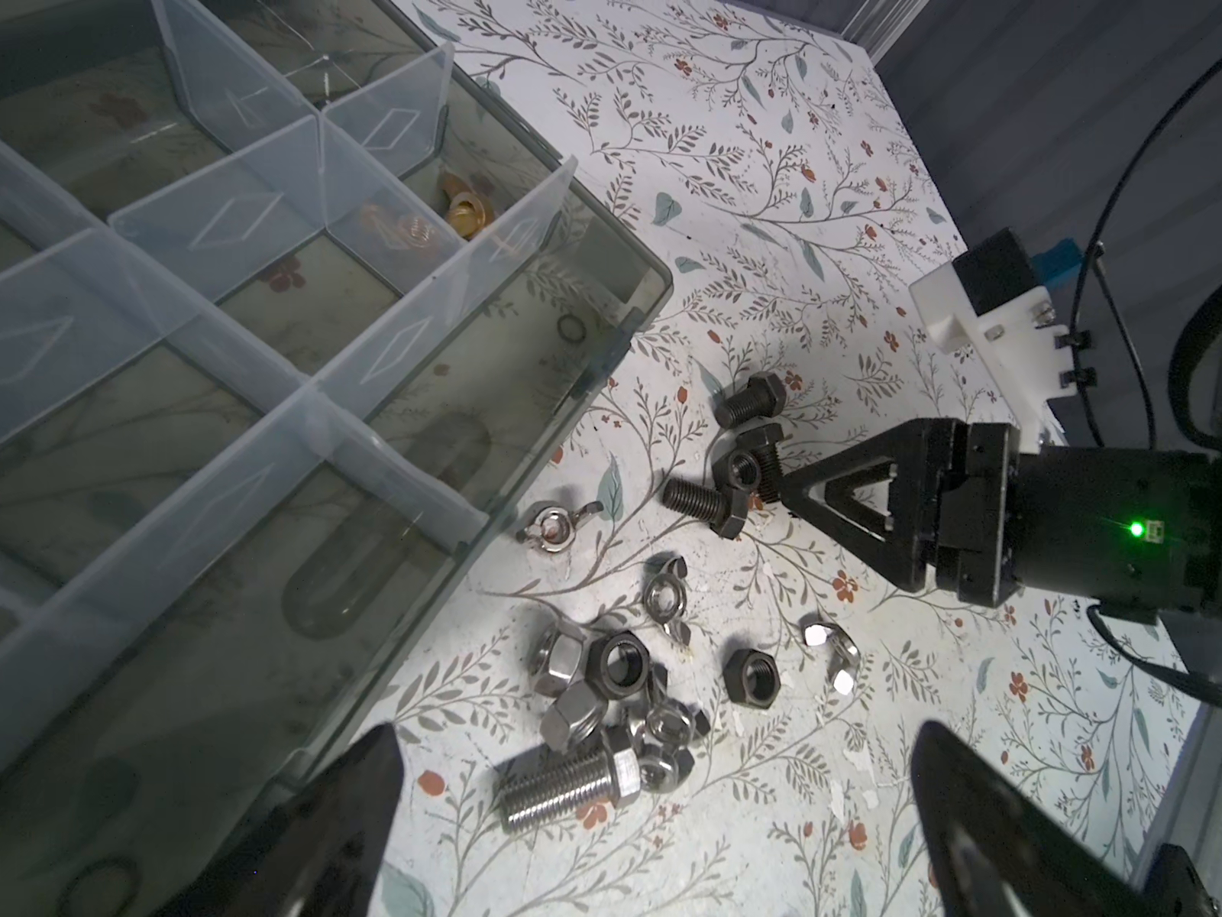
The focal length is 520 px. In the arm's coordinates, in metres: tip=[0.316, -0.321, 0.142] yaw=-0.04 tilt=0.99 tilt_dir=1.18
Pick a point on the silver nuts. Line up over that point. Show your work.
Silver nuts: at (555, 671)
Going straight down, the gripper lands at: (500, 730)
Offset right in the image ≈ 0.012 m
Offset up in the image ≈ 0.019 m
Image right, in the arm's axes = (cos(yaw), sin(yaw)) = (cos(-0.04), sin(-0.04)) = (0.999, -0.040)
Image up, in the arm's axes = (-sin(yaw), cos(yaw)) = (0.040, 0.999)
Move = offset right * image right + offset up * image up = 0.012 * (0.999, -0.040) + 0.019 * (0.040, 0.999) = (0.013, 0.019) m
New position = tip + move = (0.316, -0.321) + (0.013, 0.019) = (0.329, -0.302) m
Length of the move = sqrt(0.013^2 + 0.019^2) = 0.023 m
Lined up before the move (within 0.02 m)? 0.023 >= 0.02, so no
